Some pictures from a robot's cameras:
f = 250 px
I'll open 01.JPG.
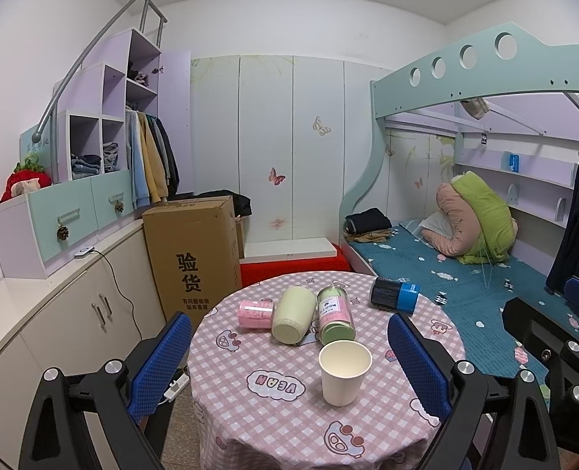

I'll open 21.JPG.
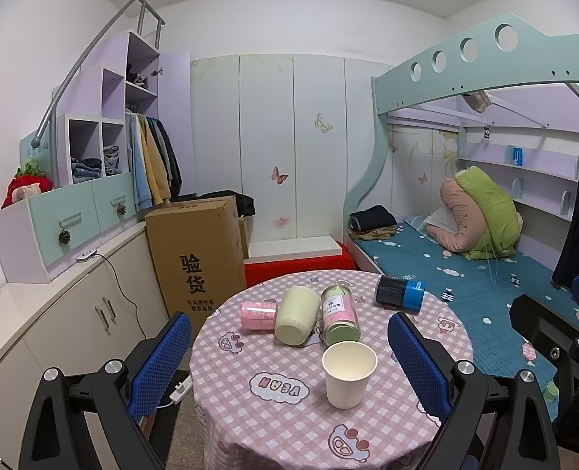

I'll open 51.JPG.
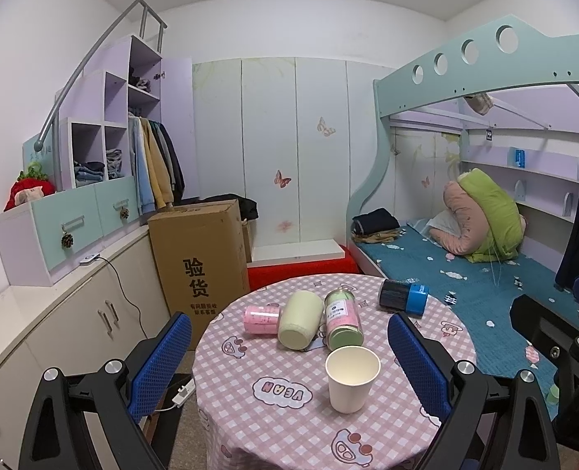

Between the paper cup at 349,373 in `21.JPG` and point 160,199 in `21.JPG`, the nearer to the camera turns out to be the paper cup at 349,373 in `21.JPG`.
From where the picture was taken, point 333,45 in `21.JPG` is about 1.59 m away.
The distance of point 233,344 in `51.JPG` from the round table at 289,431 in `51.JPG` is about 0.24 m.
